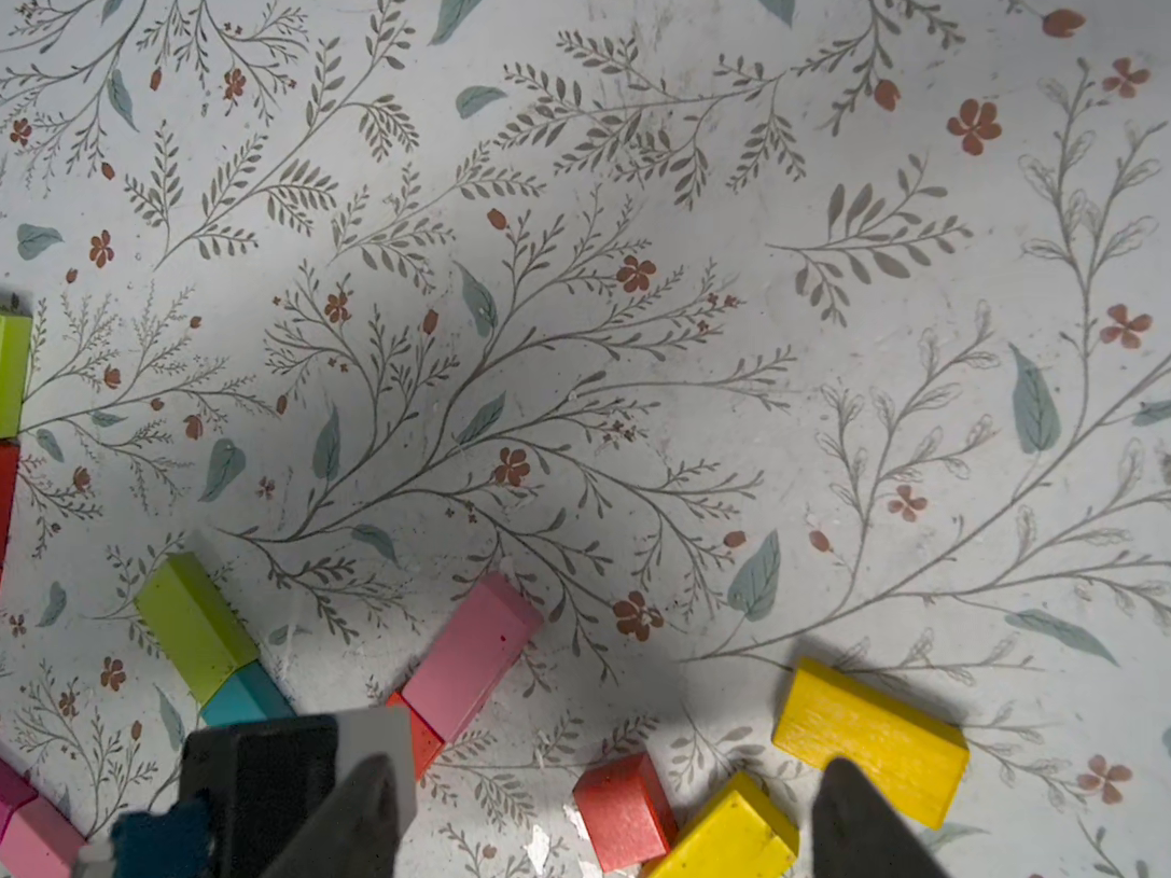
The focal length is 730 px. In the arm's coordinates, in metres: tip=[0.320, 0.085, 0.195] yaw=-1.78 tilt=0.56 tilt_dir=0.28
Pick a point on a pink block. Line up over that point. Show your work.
Pink block: at (489, 628)
Spot straight below the gripper: (759, 542)
Error right in the picture ≈ -0.106 m
Error up in the picture ≈ -0.036 m
Picture right, in the arm's axes = (cos(yaw), sin(yaw)) = (cos(-1.78), sin(-1.78)) = (-0.208, -0.978)
Picture up, in the arm's axes = (-sin(yaw), cos(yaw)) = (0.978, -0.208)
Move = error right * picture right + error up * picture up = -0.106 * (-0.208, -0.978) + (-0.036) * (0.978, -0.208) = (-0.013, 0.111) m
New position = tip + move = (0.320, 0.085) + (-0.013, 0.111) = (0.307, 0.196) m
Length of the move = sqrt((-0.013)^2 + 0.111^2) = 0.112 m
Lined up already (within 0.02 m)? 0.112 >= 0.02, so no
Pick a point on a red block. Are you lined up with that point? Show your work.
Red block: at (618, 794)
Spot straight below the gripper: (759, 542)
Error right in the picture ≈ -0.052 m
Error up in the picture ≈ -0.090 m
Picture right, in the arm's axes = (cos(yaw), sin(yaw)) = (cos(-1.78), sin(-1.78)) = (-0.208, -0.978)
Picture up, in the arm's axes = (-sin(yaw), cos(yaw)) = (0.978, -0.208)
Move = error right * picture right + error up * picture up = -0.052 * (-0.208, -0.978) + (-0.090) * (0.978, -0.208) = (-0.077, 0.070) m
New position = tip + move = (0.320, 0.085) + (-0.077, 0.070) = (0.243, 0.155) m
Length of the move = sqrt((-0.077)^2 + 0.070^2) = 0.104 m
Lined up (within 0.02 m)? 0.104 >= 0.02, so no
